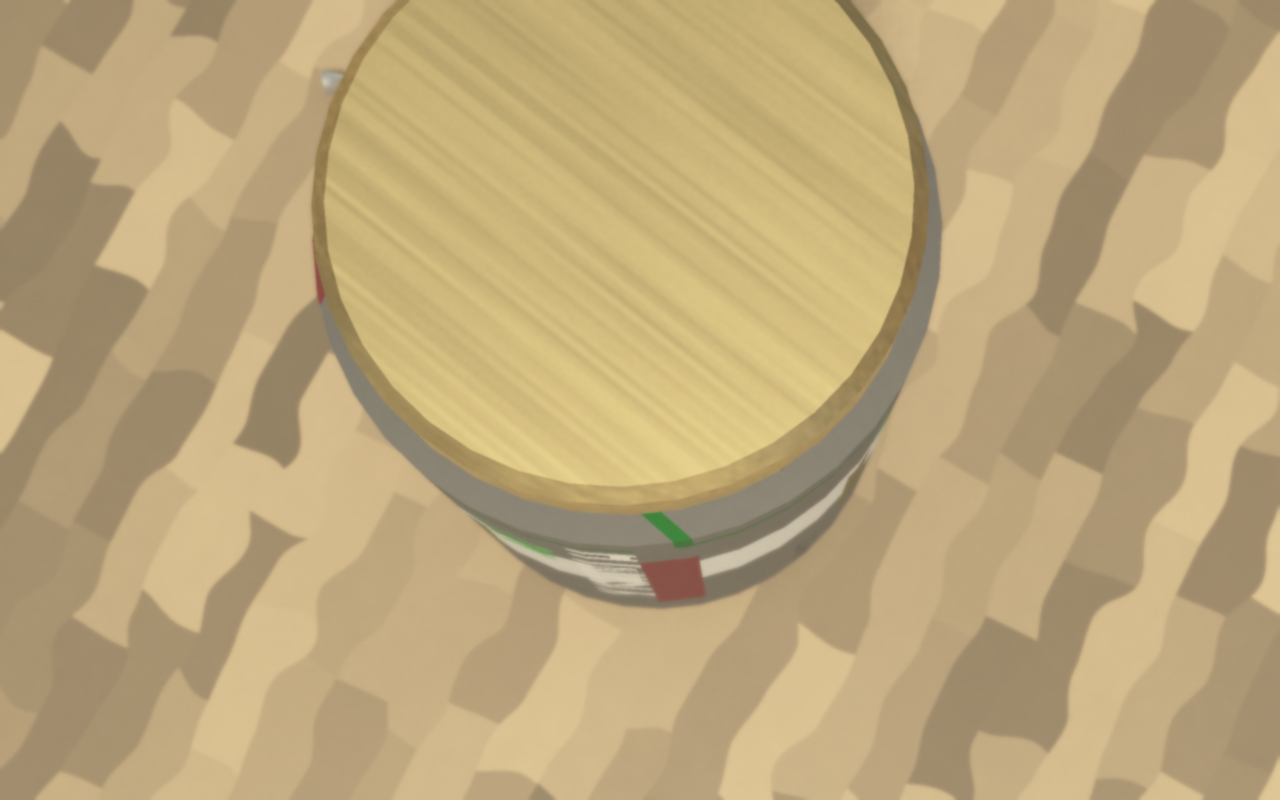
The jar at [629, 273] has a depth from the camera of 0.263 m.
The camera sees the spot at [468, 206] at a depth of 0.266 m.
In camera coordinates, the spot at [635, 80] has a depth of 0.267 m.
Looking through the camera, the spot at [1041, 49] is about 0.421 m away.
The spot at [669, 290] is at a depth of 0.263 m.
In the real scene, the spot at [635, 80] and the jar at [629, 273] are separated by 0.024 m, point to point.
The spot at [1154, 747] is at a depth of 0.399 m.
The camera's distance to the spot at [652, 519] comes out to 0.276 m.
